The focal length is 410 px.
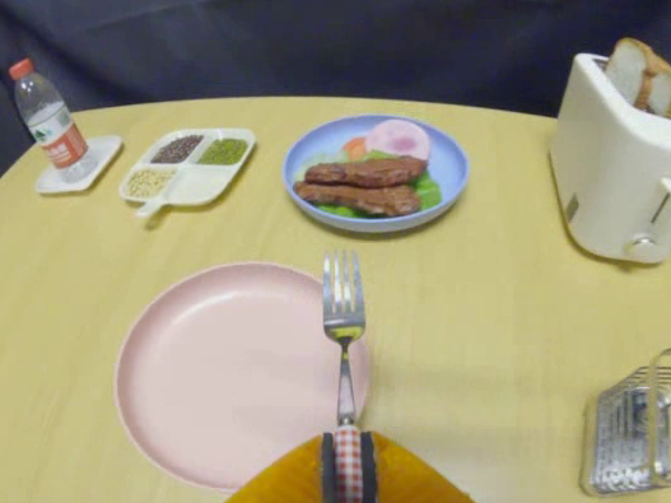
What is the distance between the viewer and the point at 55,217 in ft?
1.59

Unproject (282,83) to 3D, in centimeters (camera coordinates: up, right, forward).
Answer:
(36.9, -10.7, 72.3)

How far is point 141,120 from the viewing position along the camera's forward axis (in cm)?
64.4

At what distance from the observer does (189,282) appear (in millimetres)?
343

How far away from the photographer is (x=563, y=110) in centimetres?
41.9

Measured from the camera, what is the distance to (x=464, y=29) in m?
0.58

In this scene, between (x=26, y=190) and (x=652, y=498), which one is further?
(x=26, y=190)

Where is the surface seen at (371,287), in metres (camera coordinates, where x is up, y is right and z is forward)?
(-0.036, 0.032, 0.364)

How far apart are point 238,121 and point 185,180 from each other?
17.7 cm

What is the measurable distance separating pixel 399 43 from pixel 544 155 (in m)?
0.35

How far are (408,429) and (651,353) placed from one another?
0.24 meters

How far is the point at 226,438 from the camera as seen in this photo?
264mm

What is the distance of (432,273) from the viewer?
0.37 metres

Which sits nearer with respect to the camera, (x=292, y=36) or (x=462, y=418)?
(x=462, y=418)

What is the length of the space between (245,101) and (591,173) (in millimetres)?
550

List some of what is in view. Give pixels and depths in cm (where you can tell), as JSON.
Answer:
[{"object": "divided snack tray", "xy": [189, 166], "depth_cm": 49.0}, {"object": "wire cutlery holder", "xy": [666, 418]}, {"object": "pink plate", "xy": [214, 368], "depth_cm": 30.7}, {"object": "white toaster", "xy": [633, 172], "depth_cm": 27.4}, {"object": "fork", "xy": [345, 304]}, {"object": "water bottle", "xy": [49, 126]}]

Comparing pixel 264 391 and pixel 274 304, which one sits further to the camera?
pixel 274 304

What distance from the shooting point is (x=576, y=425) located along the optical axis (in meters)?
0.25
